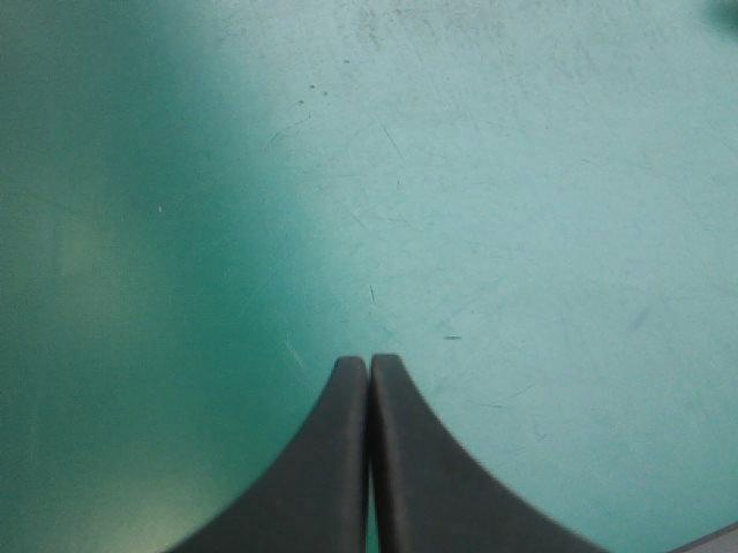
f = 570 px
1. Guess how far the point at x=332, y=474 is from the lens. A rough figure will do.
Around 7 cm
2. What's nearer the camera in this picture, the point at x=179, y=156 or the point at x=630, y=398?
The point at x=630, y=398
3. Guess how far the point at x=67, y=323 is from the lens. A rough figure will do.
Around 33 cm
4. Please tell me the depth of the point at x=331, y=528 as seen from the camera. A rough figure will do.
Around 6 cm
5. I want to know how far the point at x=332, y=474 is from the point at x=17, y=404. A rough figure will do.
Around 30 cm
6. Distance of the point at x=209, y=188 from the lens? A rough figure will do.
Around 35 cm
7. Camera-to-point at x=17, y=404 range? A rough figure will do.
Around 31 cm
